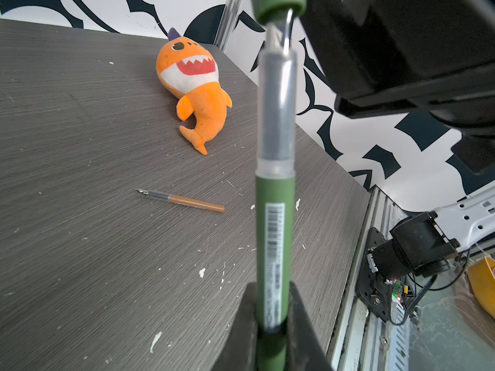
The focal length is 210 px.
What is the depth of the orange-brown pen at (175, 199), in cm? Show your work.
True size ≈ 12.3 cm
Endpoints: (137, 191), (224, 210)
Apparent size = √((224 − 137)² + (210 − 191)²) = 89 px
Depth = focal length × true size ÷ apparent size = 210 × 12.3 ÷ 89 = 29.0 cm
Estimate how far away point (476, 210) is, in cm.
31.0
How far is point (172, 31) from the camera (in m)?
0.427
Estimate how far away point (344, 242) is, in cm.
44.1
